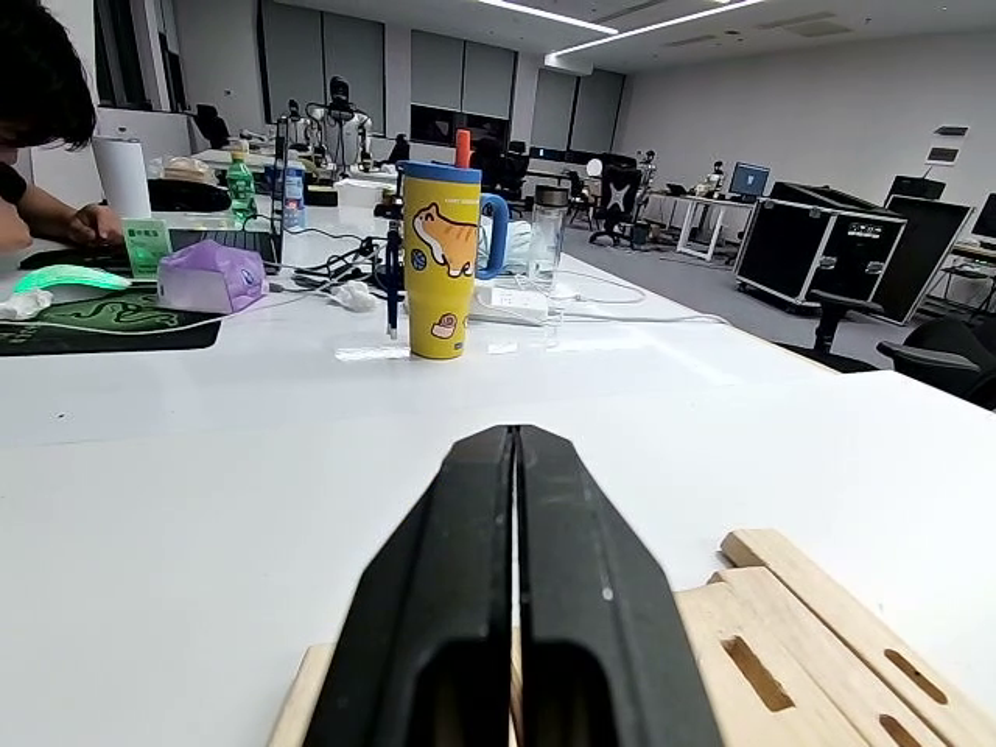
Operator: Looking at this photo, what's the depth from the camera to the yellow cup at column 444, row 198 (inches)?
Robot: 19.0 inches
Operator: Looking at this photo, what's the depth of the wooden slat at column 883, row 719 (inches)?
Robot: 8.2 inches
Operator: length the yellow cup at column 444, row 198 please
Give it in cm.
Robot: 20.2 centimetres
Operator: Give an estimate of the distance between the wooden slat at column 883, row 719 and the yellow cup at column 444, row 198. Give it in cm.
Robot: 50.4 centimetres
